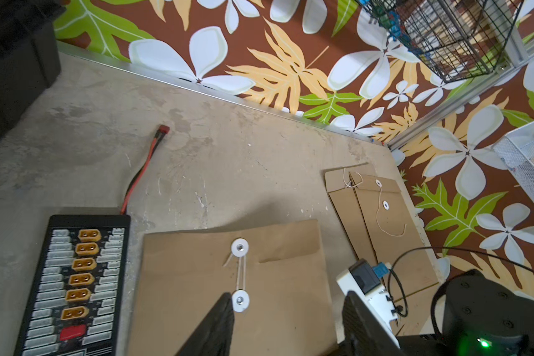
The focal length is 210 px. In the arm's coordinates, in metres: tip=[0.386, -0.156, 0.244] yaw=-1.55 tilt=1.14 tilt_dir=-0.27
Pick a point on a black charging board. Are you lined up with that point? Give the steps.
Black charging board: pixel (71, 286)
Spot straight below the gripper: (190, 322)
Gap right in the picture ~ -0.119 m
Gap up in the picture ~ 0.025 m
Picture right, in the arm's axes = (cos(yaw), sin(yaw)) = (cos(-1.55), sin(-1.55)) = (0.021, -1.000)
Picture up, in the arm's axes = (-sin(yaw), cos(yaw)) = (1.000, 0.021)
Move = gap right * picture right + gap up * picture up = -0.119 * (0.021, -1.000) + 0.025 * (1.000, 0.021) = (0.023, 0.120) m
Target = tip + move = (0.386, -0.156) + (0.023, 0.120) = (0.409, -0.036) m
Distance to move = sqrt(0.023**2 + 0.120**2) = 0.122 m
Lined up (within 0.02 m)? 0.122 >= 0.02, so no
